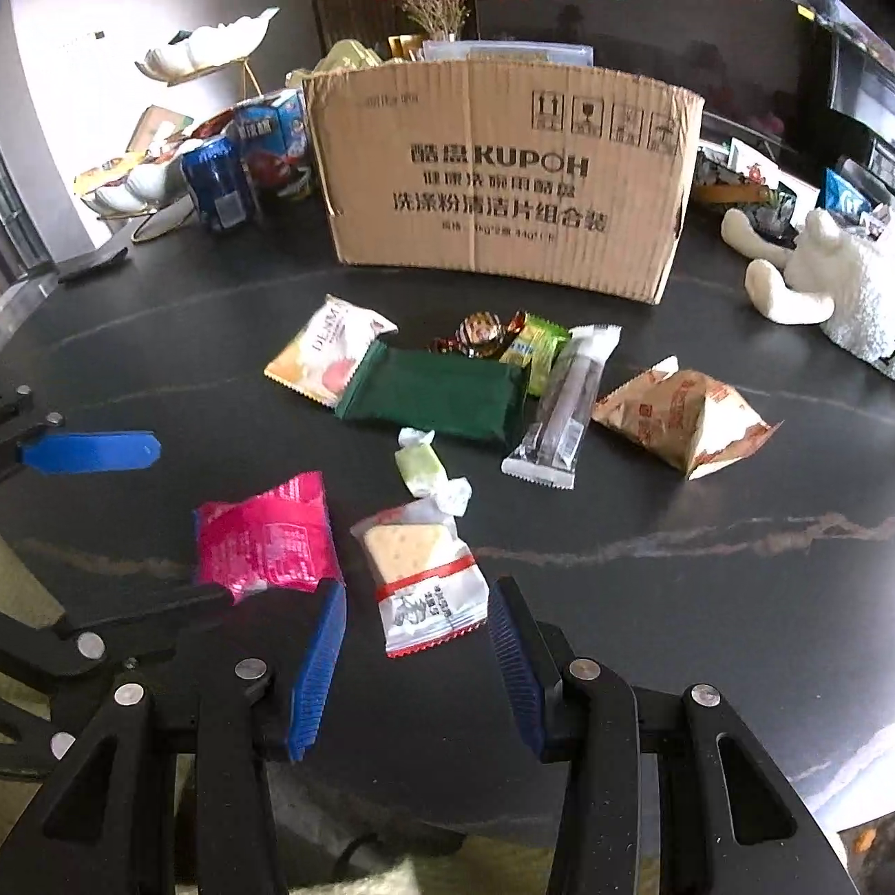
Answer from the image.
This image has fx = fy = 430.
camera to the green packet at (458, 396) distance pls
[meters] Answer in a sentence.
Along the camera's viewing axis, the green packet at (458, 396) is 0.201 meters out.

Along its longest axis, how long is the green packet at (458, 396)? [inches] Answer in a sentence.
Judging from the image, the green packet at (458, 396) is about 3.5 inches long.

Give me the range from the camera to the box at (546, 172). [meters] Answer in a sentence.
In camera coordinates, the box at (546, 172) has a depth of 0.187 meters.

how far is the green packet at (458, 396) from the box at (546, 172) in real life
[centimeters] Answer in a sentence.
The real-world distance between the box at (546, 172) and the green packet at (458, 396) is approximately 14.4 centimeters.

